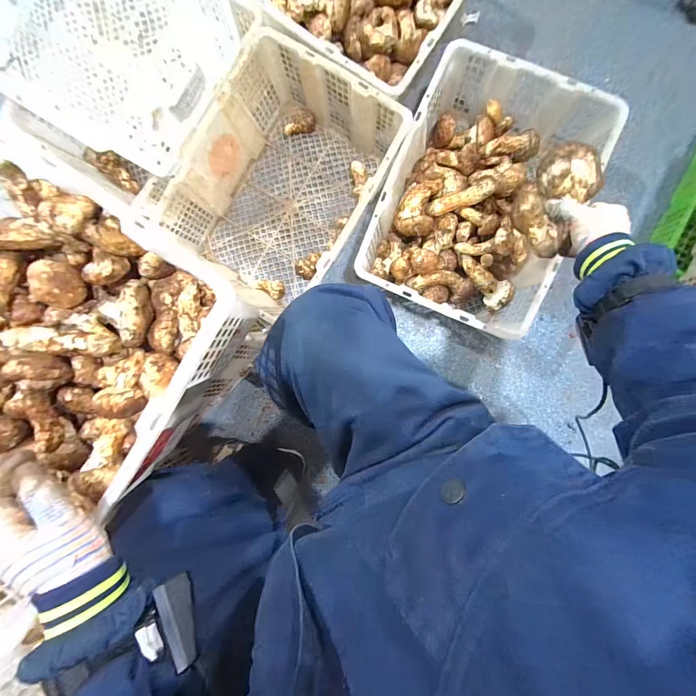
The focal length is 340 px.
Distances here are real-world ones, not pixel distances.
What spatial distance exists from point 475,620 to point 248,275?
0.787m

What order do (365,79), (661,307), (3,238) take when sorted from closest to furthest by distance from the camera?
(661,307) → (3,238) → (365,79)

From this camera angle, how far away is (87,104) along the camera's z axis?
2.162ft

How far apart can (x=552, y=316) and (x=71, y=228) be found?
2.845 ft

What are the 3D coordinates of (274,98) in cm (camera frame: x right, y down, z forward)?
(-16.5, -55.7, 75.7)

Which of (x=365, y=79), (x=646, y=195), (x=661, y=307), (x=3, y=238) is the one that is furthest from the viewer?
(x=646, y=195)

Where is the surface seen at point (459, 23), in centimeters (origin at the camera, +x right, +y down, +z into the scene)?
(24.1, -70.5, 73.6)

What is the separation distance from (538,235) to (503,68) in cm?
37.7

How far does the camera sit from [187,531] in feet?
1.363

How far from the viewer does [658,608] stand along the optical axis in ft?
0.354

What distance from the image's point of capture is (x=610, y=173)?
2.478ft

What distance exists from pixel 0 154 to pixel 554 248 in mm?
670

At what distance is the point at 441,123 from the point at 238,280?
1.821 ft

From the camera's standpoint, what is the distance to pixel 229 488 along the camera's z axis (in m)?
0.490

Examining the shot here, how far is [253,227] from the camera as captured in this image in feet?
2.633

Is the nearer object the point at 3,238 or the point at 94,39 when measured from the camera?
the point at 3,238

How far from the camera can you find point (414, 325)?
2.625ft

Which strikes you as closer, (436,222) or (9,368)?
(9,368)

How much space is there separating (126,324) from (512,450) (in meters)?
0.408

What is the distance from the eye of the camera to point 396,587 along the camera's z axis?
0.541 ft

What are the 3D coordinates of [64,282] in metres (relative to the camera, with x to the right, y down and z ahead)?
(-0.307, -0.071, 0.367)

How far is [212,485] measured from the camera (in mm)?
474

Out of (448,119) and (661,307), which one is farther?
(448,119)
